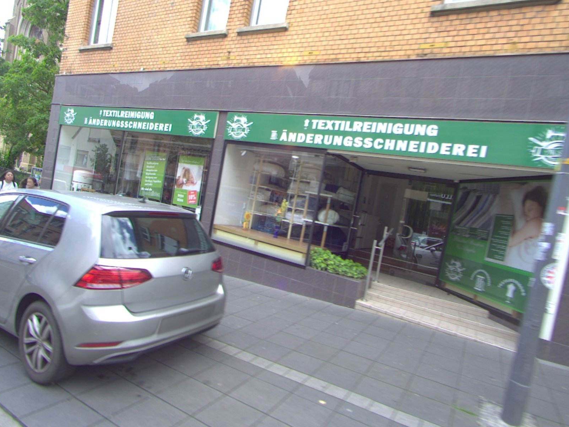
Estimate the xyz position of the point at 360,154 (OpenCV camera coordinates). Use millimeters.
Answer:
(1278, -947, 5997)

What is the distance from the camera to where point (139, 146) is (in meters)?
13.2

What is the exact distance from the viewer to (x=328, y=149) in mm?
6155

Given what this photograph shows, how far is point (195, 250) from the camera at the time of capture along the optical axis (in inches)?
126

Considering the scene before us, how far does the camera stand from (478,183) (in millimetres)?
6664

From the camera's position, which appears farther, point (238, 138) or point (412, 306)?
point (238, 138)

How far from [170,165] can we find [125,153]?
210 cm

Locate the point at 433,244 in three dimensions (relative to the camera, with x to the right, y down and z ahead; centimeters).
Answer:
(464, 93, 1110)

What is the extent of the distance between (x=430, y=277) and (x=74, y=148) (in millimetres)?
11047

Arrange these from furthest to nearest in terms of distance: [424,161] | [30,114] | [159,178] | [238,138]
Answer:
[30,114] > [159,178] > [238,138] > [424,161]

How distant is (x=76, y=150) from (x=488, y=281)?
11.9 meters

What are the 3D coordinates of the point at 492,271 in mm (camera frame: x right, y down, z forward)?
(3471, 934, 5970)

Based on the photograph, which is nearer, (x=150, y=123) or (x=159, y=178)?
(x=150, y=123)

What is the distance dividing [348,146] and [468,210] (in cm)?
273

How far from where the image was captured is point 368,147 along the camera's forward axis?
5854mm

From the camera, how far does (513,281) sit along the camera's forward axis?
18.2 ft

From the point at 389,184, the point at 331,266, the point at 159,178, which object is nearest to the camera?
the point at 331,266

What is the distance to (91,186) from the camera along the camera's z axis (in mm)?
11048

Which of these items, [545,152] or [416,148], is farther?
[416,148]

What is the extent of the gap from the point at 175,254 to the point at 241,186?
5.22 meters

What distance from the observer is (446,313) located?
5.72 m

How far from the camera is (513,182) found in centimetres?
590

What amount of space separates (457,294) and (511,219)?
5.38 feet
